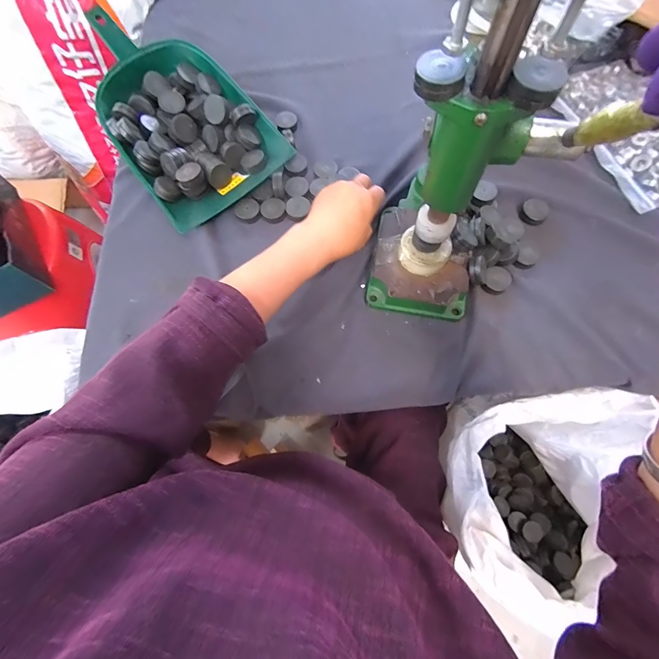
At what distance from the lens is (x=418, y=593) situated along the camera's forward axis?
243mm

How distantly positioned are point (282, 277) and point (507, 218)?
1.017 feet

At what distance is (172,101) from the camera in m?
0.463

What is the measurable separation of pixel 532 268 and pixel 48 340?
2.558 ft

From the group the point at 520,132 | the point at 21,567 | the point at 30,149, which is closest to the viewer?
the point at 21,567

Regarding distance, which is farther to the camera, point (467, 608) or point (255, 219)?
point (255, 219)

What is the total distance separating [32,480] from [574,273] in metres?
0.527

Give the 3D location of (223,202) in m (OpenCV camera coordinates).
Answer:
(-0.142, -0.170, 0.461)

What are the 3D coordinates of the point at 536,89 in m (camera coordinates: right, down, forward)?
(0.129, -0.150, 0.215)

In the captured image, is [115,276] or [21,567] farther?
[115,276]

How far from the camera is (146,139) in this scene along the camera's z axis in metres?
0.452

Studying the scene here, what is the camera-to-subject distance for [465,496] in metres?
0.393

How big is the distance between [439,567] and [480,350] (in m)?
0.221

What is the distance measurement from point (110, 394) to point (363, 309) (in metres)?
0.268

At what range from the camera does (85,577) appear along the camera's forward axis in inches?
7.32

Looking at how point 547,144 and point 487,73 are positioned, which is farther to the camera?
point 547,144

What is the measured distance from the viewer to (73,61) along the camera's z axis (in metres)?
0.624

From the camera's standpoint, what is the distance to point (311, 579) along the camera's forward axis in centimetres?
22.7

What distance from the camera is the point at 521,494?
619mm

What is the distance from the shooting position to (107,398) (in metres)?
0.249

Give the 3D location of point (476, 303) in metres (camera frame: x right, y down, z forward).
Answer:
(0.174, -0.031, 0.409)

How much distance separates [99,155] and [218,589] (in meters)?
0.928

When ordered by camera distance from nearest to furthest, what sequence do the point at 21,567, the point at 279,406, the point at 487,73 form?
the point at 21,567 → the point at 487,73 → the point at 279,406
